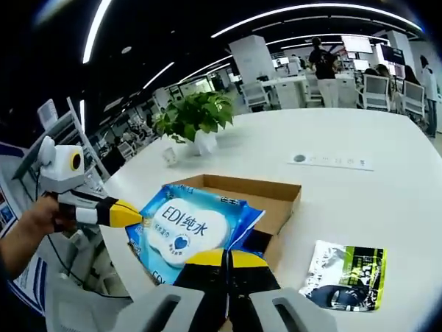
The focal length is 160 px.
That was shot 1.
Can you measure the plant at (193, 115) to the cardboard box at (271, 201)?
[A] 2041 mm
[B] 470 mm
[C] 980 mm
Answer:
B
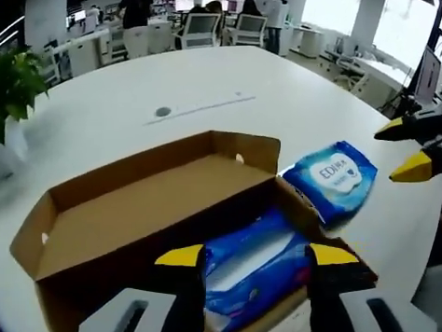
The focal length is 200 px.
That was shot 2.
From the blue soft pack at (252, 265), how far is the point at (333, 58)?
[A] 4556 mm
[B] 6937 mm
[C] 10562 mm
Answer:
A
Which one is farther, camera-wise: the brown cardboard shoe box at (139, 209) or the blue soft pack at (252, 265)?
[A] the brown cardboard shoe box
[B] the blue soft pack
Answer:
A
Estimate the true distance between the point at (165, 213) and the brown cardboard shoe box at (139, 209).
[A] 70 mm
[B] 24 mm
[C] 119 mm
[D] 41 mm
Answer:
D
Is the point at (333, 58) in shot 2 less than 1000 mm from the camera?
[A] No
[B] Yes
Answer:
A
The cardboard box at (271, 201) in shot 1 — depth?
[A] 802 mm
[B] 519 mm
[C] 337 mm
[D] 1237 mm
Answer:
C
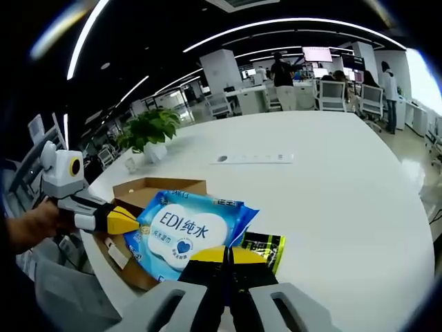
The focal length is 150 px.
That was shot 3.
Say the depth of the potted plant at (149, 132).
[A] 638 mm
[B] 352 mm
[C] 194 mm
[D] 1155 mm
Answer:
A
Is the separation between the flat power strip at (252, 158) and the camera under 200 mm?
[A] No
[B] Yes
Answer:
A
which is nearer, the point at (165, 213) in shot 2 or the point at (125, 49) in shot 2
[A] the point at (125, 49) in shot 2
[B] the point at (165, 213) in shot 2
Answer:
B
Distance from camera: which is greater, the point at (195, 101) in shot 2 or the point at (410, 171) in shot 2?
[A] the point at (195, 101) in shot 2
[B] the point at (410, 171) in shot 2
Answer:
A
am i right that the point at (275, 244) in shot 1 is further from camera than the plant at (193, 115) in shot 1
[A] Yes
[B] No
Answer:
B
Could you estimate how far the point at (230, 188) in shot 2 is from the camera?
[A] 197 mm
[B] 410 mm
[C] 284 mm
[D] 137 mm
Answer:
A
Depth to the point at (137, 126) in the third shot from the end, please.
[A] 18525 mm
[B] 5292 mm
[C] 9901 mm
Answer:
B
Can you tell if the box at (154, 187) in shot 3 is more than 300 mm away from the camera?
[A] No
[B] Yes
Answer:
B
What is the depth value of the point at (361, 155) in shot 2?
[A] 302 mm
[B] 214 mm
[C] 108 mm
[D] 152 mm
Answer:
A
